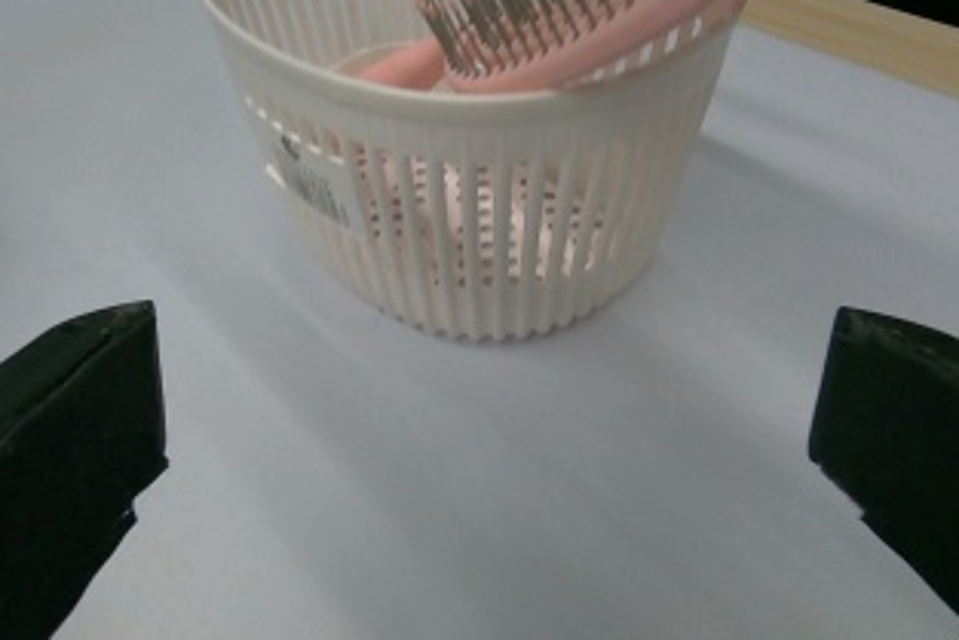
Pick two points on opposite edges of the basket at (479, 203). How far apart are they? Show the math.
Physical size: about 13.3 cm
Edges: (217, 26), (676, 188)
Apparent size = sqrt((676 - 217)^2 + (188 - 26)^2) = 487 px
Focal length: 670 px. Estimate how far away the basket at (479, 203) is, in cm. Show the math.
Distance from the camera = focal length * physical size / apparent size = 670 * 13.3 / 487 = 18.3 cm
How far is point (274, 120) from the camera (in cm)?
18.5
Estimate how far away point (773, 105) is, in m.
0.284
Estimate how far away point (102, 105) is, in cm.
32.8
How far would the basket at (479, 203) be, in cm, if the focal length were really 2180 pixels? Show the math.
Distance from the camera = focal length * physical size / apparent size = 2180 * 13.3 / 487 = 59.5 cm
